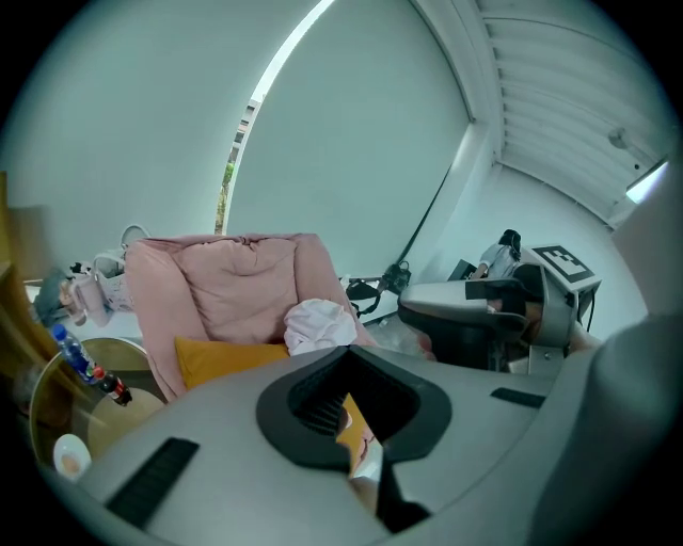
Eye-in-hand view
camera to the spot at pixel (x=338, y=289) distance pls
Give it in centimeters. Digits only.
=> 67.2
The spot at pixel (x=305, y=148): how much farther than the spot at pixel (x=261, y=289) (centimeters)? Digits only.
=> 11.3
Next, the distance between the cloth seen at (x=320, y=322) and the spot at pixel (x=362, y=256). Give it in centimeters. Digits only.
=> 88.6
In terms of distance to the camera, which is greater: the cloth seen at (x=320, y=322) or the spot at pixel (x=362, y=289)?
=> spot at pixel (x=362, y=289)
